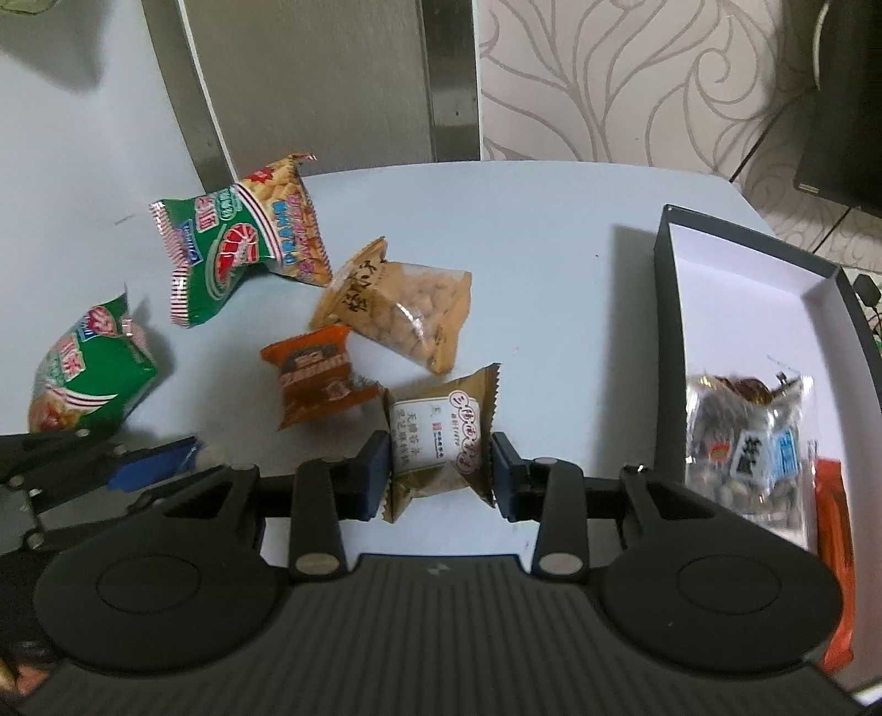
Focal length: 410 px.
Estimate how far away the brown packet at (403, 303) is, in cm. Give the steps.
Real size ≈ 7.7 cm
Endpoints: (335, 278), (462, 325)
Size in pixels = √((462 - 335)² + (325 - 278)²) = 135 px
Distance from the camera = focal length · real size / size in pixels = 410 · 7.7 / 135 = 23.4 cm
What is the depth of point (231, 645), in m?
0.036
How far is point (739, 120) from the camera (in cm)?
39.9
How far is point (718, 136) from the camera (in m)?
0.427
